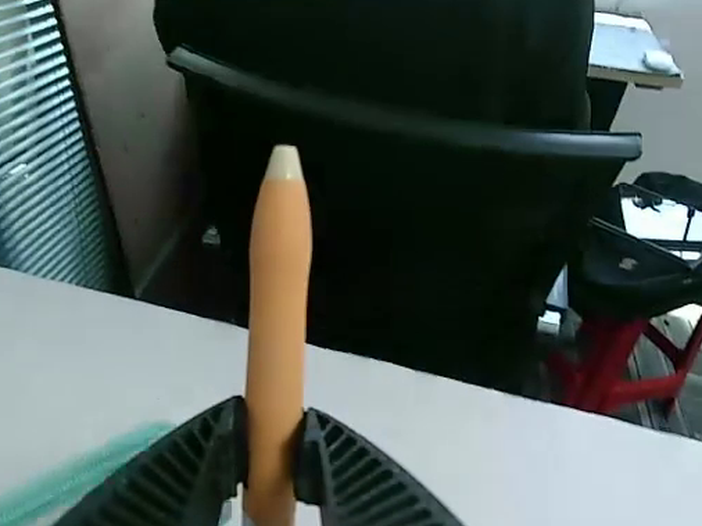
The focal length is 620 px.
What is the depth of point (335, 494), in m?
0.105
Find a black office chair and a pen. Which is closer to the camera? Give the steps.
Black office chair: at (421, 192), depth ≈ 73.2 cm
Pen: at (278, 289), depth ≈ 12.8 cm
Depths: 12.8 < 73.2
Answer: pen
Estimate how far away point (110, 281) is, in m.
1.548
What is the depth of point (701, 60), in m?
1.882
